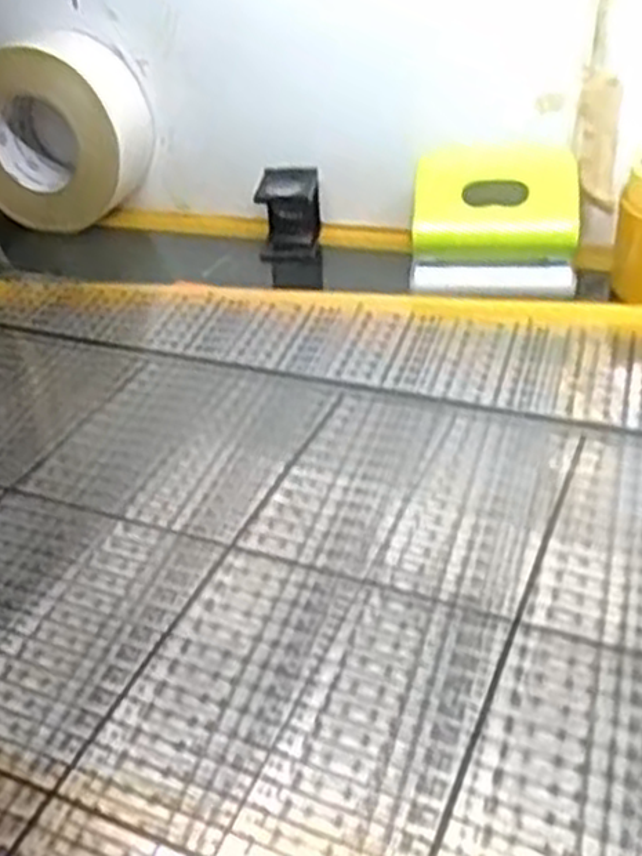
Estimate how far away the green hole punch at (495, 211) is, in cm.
62.5
